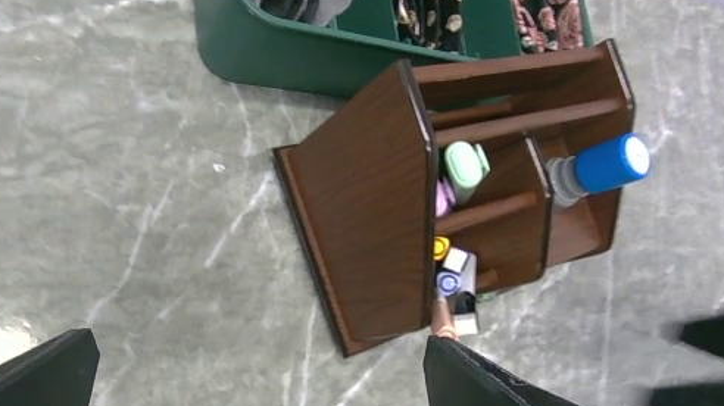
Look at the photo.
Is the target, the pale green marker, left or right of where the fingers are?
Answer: Right.
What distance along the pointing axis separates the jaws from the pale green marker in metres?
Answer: Around 0.142 metres.
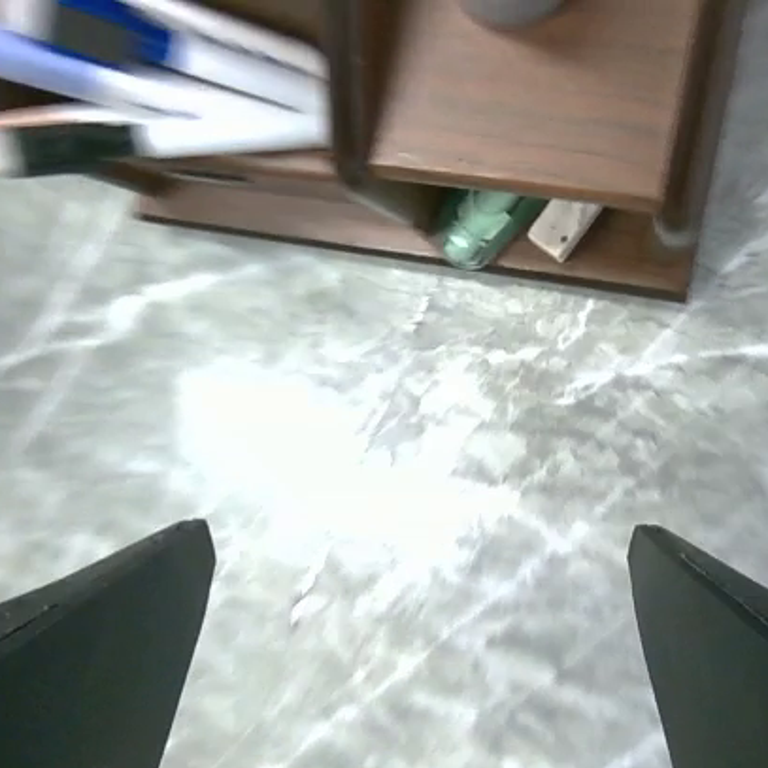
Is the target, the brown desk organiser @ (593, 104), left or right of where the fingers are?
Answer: Right.
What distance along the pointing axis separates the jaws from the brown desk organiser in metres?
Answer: Around 0.080 metres.
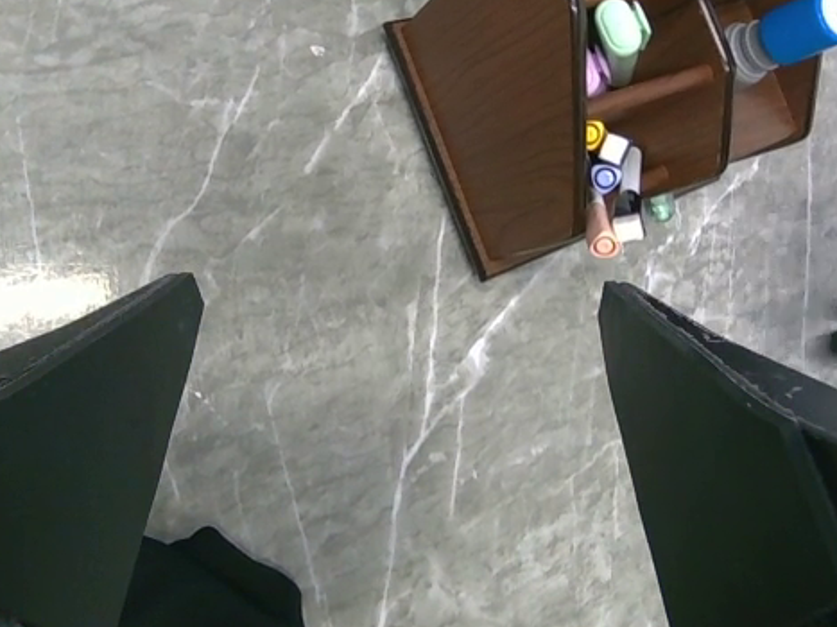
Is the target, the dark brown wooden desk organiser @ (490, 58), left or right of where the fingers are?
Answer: Right.
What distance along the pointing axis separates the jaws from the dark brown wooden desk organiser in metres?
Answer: Around 0.173 metres.
